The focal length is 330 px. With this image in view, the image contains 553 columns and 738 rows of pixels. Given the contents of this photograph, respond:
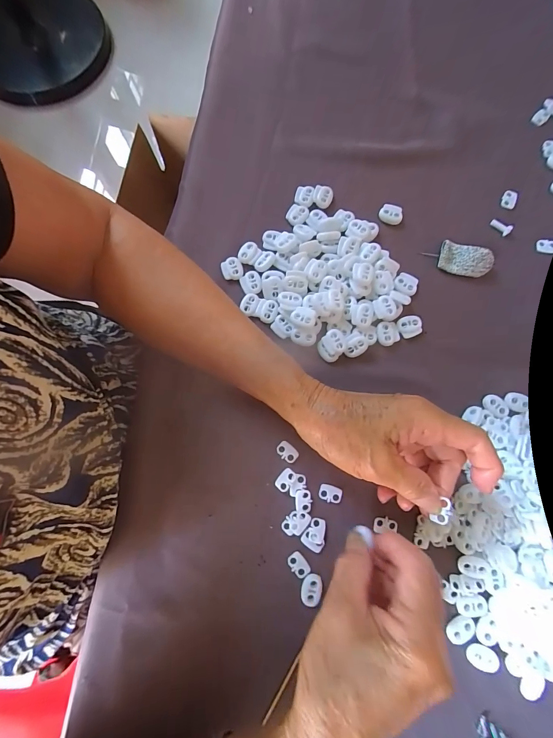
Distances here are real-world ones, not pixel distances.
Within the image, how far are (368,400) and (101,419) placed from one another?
0.19 metres

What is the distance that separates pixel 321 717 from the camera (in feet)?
0.57

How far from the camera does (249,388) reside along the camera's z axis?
249mm

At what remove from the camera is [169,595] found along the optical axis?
0.844 ft

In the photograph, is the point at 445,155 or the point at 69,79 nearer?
the point at 445,155

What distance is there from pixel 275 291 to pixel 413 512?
221 millimetres

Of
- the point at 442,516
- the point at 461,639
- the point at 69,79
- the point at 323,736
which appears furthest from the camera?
the point at 69,79

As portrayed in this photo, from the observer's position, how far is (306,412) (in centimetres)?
22.4

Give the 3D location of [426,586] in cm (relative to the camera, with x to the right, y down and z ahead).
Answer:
(9.0, 13.0, 19.8)

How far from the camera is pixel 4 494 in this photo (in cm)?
17.2

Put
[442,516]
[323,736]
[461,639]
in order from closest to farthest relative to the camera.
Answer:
[323,736] → [442,516] → [461,639]

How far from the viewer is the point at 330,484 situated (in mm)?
275

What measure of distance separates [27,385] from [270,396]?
0.470 feet

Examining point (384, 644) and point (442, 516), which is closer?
point (384, 644)

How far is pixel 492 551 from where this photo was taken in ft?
0.83

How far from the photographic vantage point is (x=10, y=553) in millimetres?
181

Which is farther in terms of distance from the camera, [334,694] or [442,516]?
[442,516]

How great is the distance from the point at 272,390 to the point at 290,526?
0.12 meters

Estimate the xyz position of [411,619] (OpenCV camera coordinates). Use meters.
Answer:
(0.076, 0.141, 0.186)

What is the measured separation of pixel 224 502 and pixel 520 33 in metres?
0.64

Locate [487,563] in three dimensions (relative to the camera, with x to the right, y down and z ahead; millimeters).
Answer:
(163, 150, 255)

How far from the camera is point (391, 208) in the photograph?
12.57 inches

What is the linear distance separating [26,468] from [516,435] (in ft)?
1.12
